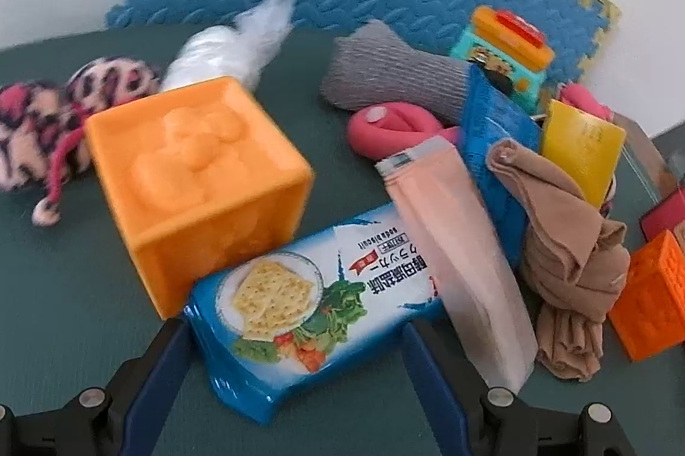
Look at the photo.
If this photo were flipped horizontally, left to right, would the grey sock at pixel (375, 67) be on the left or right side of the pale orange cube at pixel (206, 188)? left
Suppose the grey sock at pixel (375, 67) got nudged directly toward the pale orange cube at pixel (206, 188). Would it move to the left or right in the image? left
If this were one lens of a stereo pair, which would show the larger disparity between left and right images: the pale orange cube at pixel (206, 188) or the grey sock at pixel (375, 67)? the pale orange cube
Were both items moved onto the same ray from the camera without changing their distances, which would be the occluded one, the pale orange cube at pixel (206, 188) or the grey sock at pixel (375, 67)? the grey sock
